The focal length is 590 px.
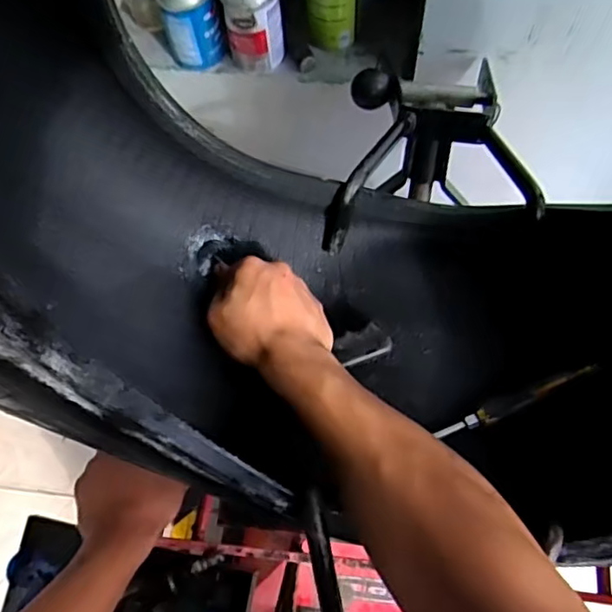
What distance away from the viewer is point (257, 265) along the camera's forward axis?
46.1cm

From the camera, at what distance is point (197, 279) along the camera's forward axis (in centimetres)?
50.7

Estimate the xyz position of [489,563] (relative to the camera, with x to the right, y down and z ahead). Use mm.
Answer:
(91, 127, 293)

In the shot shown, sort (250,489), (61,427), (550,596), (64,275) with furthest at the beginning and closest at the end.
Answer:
(64,275)
(250,489)
(61,427)
(550,596)

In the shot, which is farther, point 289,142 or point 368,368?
point 289,142

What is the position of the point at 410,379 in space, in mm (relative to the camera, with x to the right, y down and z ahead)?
(87, 61, 491)

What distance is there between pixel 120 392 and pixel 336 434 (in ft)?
0.450

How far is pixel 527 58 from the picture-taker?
62.6 cm

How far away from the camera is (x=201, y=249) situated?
504mm

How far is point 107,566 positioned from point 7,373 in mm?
213

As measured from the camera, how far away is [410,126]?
21.17 inches

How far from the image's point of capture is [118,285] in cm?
44.7

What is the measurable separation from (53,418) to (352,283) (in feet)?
0.955

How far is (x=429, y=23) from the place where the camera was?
0.605 meters

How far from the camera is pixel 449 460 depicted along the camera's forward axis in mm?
353

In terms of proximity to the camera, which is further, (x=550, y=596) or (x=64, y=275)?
(x=64, y=275)

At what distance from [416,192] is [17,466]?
48.26 inches

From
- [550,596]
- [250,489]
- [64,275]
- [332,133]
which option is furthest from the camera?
[332,133]

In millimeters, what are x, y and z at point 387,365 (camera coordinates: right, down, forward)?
(69, 50, 502)

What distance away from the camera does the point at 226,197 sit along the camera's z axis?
493mm

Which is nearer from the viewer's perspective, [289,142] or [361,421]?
[361,421]

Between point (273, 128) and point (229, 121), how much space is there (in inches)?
2.42

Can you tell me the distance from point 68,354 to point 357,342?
10.06 inches
